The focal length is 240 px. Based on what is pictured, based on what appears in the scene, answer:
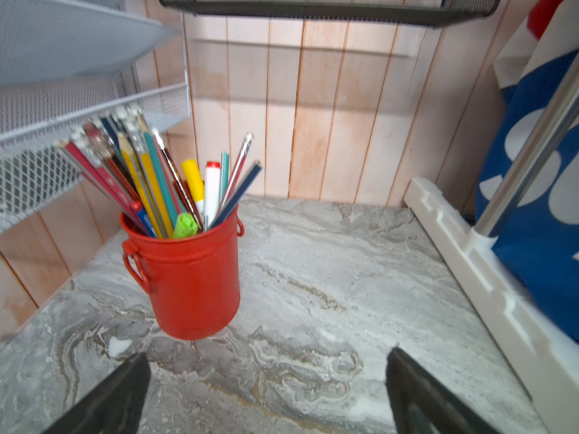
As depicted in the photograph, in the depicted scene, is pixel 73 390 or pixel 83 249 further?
pixel 83 249

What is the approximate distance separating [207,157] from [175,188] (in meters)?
0.283

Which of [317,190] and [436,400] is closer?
[436,400]

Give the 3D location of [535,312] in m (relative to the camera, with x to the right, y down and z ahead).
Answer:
(0.220, 0.080, 0.240)

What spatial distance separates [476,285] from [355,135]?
27.4 cm

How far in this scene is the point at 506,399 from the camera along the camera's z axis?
0.215m

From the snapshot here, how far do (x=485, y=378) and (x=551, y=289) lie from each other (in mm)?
91

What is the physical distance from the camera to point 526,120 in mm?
320

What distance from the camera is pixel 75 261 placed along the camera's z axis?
315mm

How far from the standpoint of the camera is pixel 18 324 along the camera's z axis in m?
0.239

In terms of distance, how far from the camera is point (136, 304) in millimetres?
244

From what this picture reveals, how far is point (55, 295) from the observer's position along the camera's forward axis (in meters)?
0.242

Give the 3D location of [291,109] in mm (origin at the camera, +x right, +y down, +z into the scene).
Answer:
(2, -170, 418)

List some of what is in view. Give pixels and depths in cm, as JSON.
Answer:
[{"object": "red pen cup", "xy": [195, 277], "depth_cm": 18.6}]

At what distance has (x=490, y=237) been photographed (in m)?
0.305

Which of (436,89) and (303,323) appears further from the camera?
(436,89)

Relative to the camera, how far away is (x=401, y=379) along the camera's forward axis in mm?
87

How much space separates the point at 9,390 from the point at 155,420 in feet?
0.401
